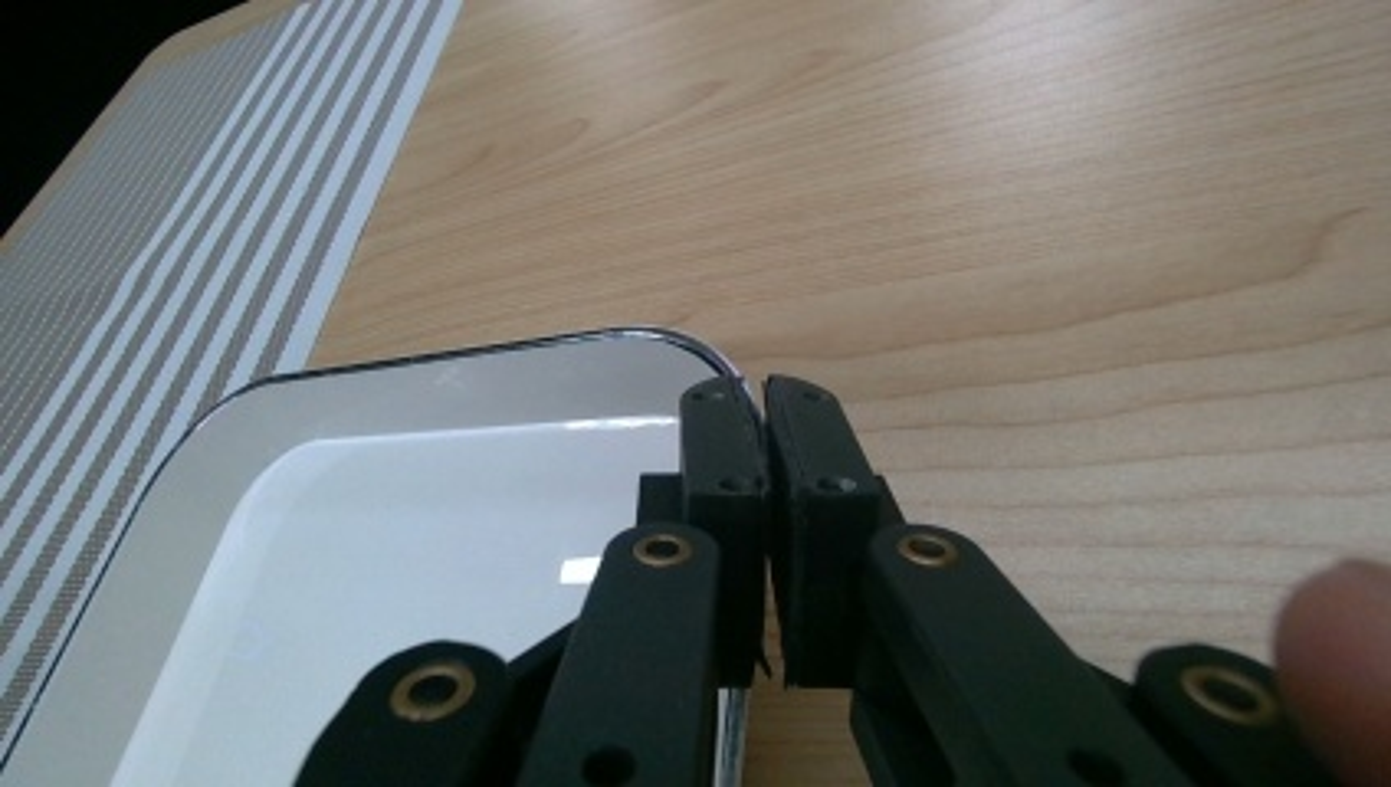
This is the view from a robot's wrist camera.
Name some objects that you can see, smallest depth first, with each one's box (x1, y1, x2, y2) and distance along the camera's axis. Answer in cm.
1. white enamel tray: [0, 331, 732, 787]; 17.2 cm
2. gray striped placemat: [0, 0, 459, 761]; 31.6 cm

